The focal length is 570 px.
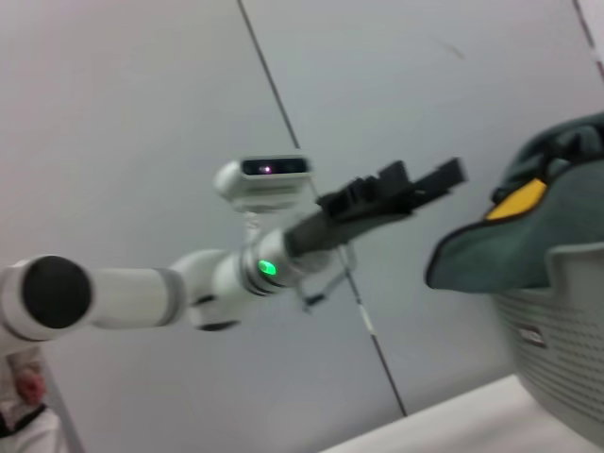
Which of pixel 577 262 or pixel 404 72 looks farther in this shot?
pixel 404 72

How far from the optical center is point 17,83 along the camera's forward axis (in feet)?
2.299

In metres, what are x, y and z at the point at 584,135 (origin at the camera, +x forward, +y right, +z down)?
(0.583, 0.279, -0.094)

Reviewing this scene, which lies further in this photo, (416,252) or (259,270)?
(416,252)

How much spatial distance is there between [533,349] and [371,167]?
0.285 meters

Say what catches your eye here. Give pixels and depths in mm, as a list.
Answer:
- towel (500, 250): 517 mm
- box (557, 331): 481 mm

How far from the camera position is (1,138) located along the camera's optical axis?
2.313ft

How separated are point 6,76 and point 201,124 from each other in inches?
9.52

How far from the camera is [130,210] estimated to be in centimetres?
71.1

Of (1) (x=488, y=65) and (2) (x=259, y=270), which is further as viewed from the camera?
(1) (x=488, y=65)

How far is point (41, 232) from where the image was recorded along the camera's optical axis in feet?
2.333

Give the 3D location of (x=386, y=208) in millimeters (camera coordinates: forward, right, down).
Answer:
(398, 55, -14)

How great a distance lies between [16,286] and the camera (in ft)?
1.319

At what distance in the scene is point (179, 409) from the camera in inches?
28.07

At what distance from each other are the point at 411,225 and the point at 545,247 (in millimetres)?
243

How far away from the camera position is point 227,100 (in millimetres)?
703

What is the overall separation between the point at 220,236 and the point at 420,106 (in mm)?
296

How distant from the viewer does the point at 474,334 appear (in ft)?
2.354
